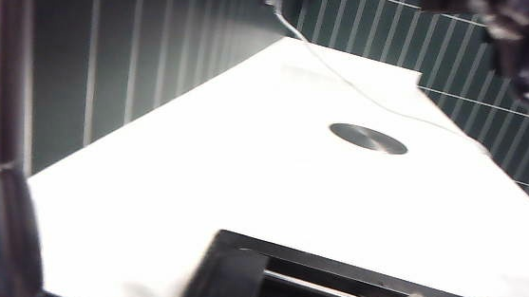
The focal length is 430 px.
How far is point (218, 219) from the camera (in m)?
0.427
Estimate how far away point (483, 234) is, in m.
0.566
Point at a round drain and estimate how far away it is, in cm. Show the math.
Position in the image: (361, 137)
Edges: (329, 127), (407, 149)
Size in pixels = sqrt((407 - 329)^2 + (149 - 127)^2) = 81 px
True size: about 16.1 cm
Distance from the camera = focal length * true size / size in pixels = 430 * 16.1 / 81 = 85.5 cm
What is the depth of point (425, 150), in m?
0.895
